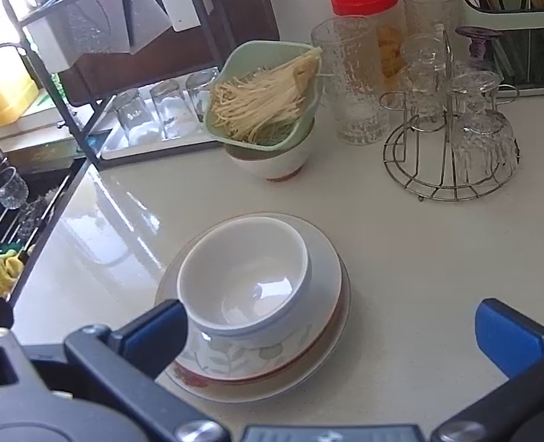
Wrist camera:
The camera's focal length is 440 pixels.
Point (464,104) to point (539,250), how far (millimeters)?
They're about 169 mm apart.
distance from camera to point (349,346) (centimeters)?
Point (349,346) sits about 39.7 cm away.
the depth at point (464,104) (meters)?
Roughly 0.414 m from the viewpoint.
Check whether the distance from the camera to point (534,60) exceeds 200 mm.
yep
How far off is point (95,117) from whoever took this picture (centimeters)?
Looks like 71.8 cm.
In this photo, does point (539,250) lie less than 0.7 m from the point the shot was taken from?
yep
